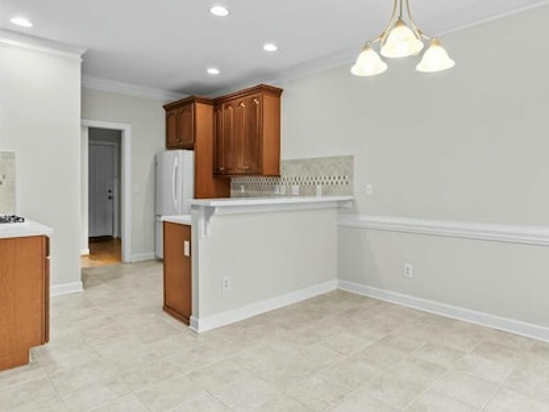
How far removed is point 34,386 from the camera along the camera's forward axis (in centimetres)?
252

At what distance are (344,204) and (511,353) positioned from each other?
2192mm

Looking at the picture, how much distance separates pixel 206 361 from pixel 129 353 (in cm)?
57

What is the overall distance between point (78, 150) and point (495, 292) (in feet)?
14.5

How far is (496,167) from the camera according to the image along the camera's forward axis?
9.61 ft

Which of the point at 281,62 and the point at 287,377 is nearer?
the point at 287,377

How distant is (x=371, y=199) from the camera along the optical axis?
3994mm

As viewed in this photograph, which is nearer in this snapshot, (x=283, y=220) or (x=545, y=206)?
(x=545, y=206)

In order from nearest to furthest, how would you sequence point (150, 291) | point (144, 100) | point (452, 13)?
point (452, 13) → point (150, 291) → point (144, 100)

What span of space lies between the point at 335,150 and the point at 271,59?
1337 millimetres

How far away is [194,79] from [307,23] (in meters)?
2.56

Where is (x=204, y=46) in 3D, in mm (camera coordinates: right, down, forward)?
(-727, -1719, 4253)

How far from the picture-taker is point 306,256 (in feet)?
13.3

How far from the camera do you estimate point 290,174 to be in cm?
509

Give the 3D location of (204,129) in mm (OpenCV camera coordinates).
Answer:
(-1007, -1152, 5970)

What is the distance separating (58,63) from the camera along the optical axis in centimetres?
442

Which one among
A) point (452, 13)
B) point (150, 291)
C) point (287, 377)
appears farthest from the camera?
point (150, 291)

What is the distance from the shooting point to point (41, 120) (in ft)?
14.4

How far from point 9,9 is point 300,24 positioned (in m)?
2.45

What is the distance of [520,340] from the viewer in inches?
109

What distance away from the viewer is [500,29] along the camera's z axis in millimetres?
2870

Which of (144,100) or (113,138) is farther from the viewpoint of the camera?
(113,138)

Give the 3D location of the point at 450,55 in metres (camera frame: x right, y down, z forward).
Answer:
(1.58, -1.35, 3.24)
